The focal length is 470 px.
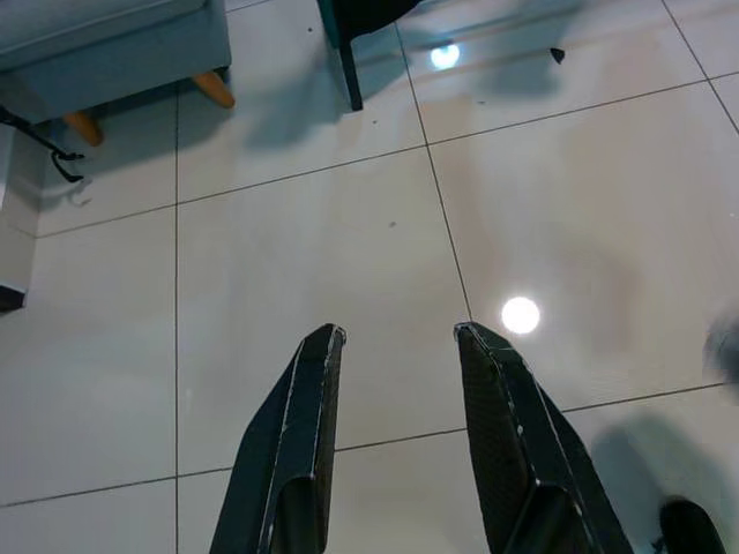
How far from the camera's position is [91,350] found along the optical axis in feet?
2.982

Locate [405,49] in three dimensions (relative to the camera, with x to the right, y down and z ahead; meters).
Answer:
(0.073, -0.510, 1.056)

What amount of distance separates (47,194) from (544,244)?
1.096m

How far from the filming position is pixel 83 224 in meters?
1.024

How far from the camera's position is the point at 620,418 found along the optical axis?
74.0 cm

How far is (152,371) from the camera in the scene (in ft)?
2.881

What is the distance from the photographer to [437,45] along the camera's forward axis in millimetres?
1045

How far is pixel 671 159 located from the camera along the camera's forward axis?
86.8 cm

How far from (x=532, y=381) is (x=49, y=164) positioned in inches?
52.01

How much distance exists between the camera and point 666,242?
0.827 m

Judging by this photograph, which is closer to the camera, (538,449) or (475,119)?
(538,449)

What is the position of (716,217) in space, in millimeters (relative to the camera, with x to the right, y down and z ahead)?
(613, -100, 828)

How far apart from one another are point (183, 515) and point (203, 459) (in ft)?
0.301

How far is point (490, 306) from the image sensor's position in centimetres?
82.9

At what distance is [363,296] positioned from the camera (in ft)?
2.842

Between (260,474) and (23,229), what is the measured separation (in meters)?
1.199

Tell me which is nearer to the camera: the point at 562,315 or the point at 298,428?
the point at 298,428

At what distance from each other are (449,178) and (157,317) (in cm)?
63.8

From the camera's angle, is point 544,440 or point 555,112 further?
point 555,112

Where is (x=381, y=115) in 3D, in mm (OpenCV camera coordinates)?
(17, -338, 999)

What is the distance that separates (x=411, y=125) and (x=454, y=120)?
0.089 meters
